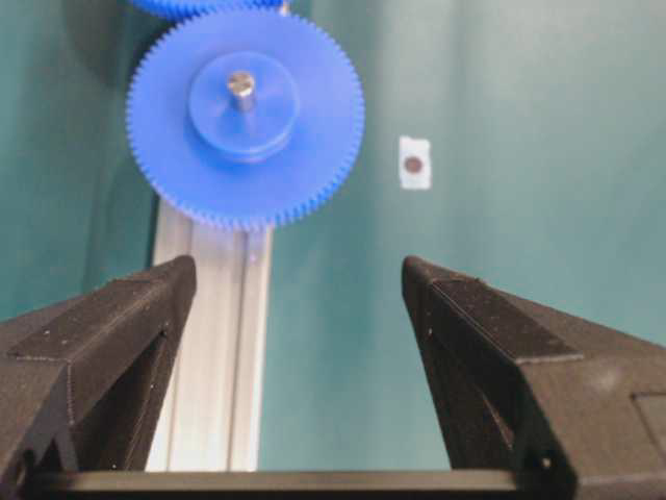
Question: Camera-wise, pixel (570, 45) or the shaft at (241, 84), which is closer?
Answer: shaft at (241, 84)

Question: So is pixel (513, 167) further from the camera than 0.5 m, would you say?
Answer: No

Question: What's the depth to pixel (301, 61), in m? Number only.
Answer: 0.342

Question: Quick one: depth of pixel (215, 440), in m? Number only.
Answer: 0.339

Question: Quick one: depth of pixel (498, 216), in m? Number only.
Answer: 0.378

